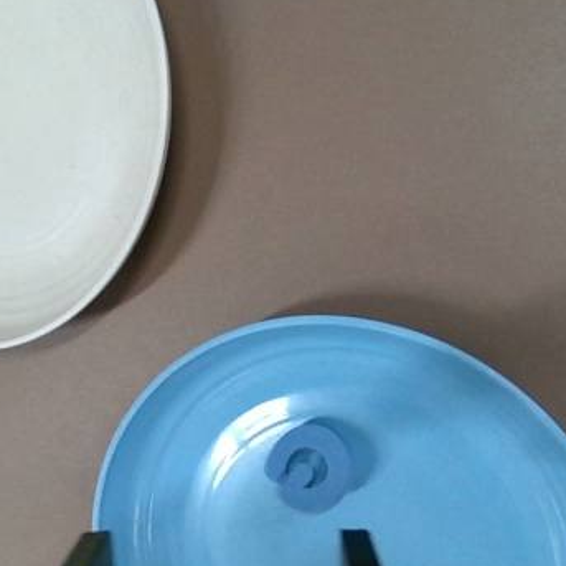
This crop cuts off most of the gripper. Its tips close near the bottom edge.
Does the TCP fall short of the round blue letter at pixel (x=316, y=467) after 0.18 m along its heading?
no
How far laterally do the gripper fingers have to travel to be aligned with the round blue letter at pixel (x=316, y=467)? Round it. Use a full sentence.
To be in line with the round blue letter at pixel (x=316, y=467), the fingertips should slide 0.03 m right.
